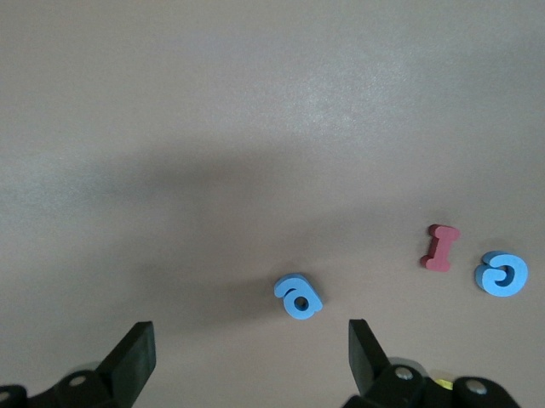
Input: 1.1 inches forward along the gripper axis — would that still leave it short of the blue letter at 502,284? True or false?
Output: true
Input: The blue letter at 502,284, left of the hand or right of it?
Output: right
